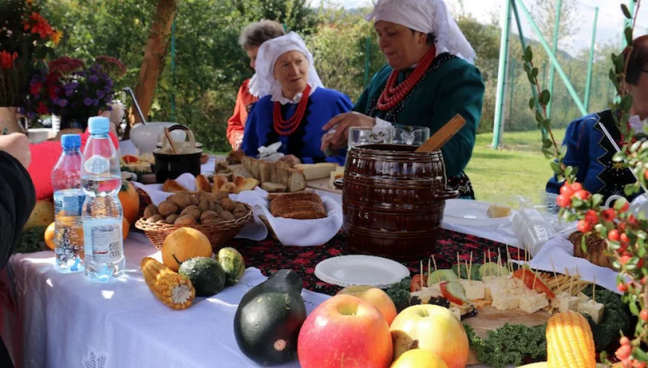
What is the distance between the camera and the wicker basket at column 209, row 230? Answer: The camera is 64.1 inches from the wicker basket at column 209, row 230.
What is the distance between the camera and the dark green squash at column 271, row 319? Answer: The camera is 47.7 inches from the dark green squash at column 271, row 319.
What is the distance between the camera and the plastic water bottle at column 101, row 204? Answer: The camera is 61.7 inches from the plastic water bottle at column 101, row 204.
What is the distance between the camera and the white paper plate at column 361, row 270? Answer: The camera is 61.1 inches from the white paper plate at column 361, row 270.
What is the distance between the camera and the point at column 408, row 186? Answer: The camera is 61.8 inches from the point at column 408, row 186.
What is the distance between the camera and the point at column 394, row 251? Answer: The camera is 63.9 inches from the point at column 394, row 251.
